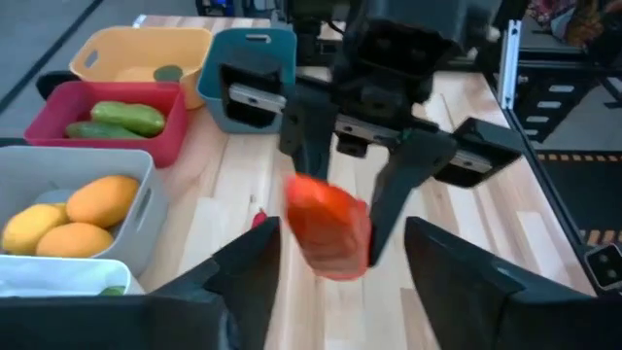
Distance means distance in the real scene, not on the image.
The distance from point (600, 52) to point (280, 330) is 78.2cm.
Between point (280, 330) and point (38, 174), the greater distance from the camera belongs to point (38, 174).
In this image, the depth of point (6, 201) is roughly 38.6cm.
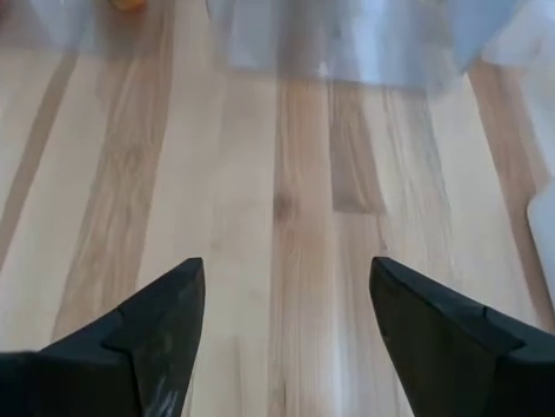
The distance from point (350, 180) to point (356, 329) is 11.0cm.
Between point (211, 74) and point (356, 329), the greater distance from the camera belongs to point (211, 74).
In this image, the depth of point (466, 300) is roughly 8.0cm.
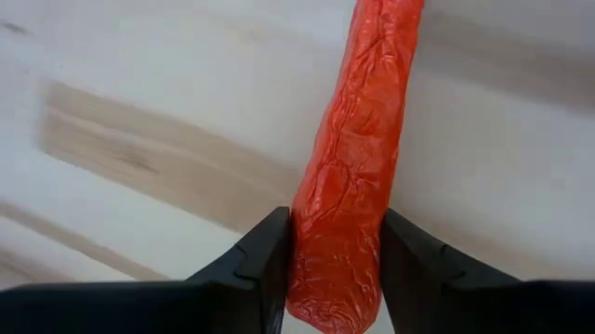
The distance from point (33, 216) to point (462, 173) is 21.6cm.
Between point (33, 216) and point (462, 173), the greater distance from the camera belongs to point (33, 216).
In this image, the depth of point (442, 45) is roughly 11.4cm.
